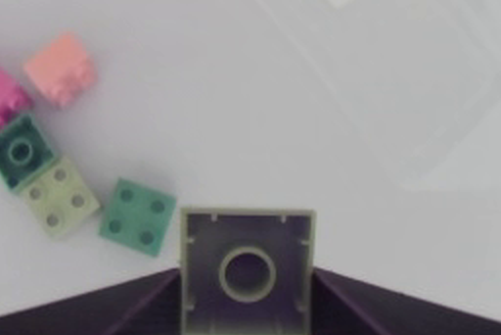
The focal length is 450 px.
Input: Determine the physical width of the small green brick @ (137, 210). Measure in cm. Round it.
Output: 3 cm
